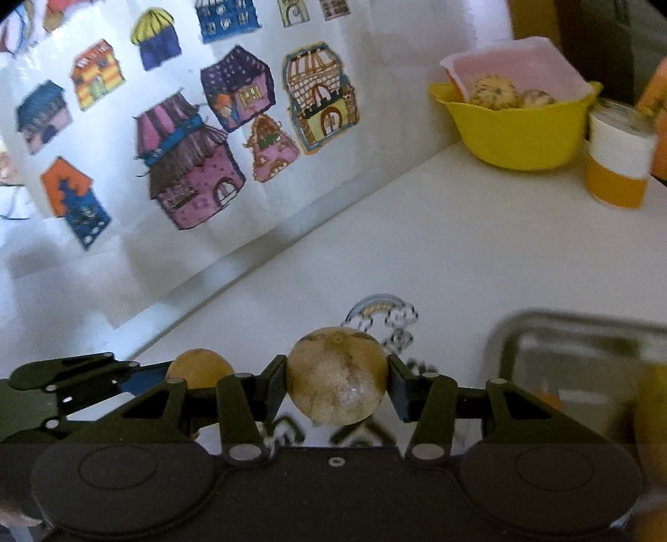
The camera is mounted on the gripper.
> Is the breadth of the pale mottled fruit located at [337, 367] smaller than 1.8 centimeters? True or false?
false
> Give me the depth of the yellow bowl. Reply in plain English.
Measured from the camera, the yellow bowl is 24.9 centimeters away.
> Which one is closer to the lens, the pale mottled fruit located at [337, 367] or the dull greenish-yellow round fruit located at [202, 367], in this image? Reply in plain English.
Between the pale mottled fruit located at [337, 367] and the dull greenish-yellow round fruit located at [202, 367], the one closer to the camera is the pale mottled fruit.
